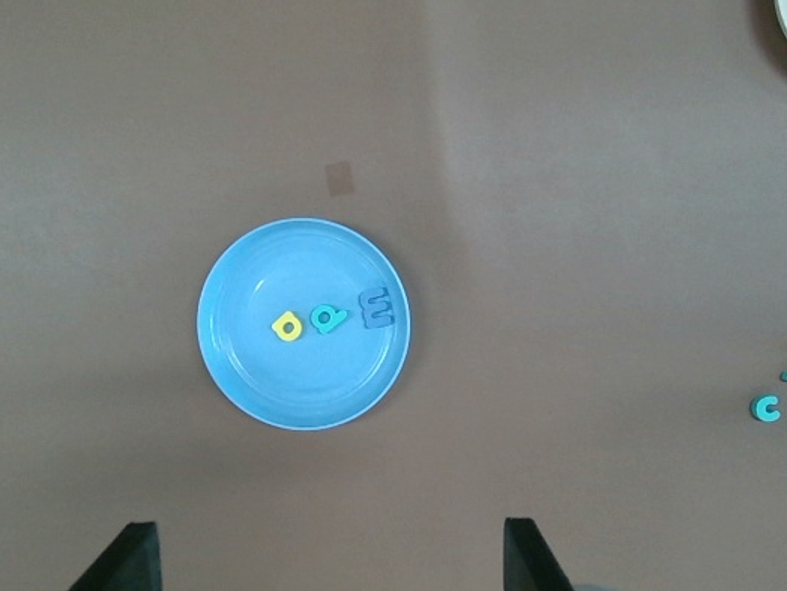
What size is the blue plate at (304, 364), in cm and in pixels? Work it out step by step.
Actual size ≈ 19.7 cm
Edges: (197, 324), (409, 324)
Apparent size = 409 − 197 = 212 px
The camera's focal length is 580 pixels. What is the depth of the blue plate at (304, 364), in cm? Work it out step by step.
Distance from the camera = focal length × actual size ÷ apparent size = 580 × 19.7 ÷ 212 = 53.9 cm
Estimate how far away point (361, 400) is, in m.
0.552
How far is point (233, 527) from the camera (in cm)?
58.5
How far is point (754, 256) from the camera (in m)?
0.545
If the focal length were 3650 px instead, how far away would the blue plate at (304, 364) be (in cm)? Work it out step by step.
Distance from the camera = focal length × actual size ÷ apparent size = 3650 × 19.7 ÷ 212 = 339.2 cm
